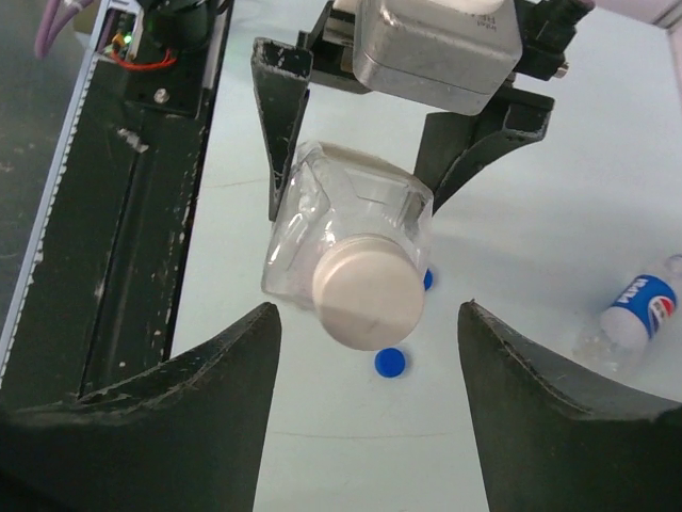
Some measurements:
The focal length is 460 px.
Question: How far forward must the end effector still travel before its fingertips come level with the white cap? Use metres. No need to be exact. Use a full sentence.
Answer: Moving straight along its axis, the tool tip reaches the level of the white cap after 0.01 meters.

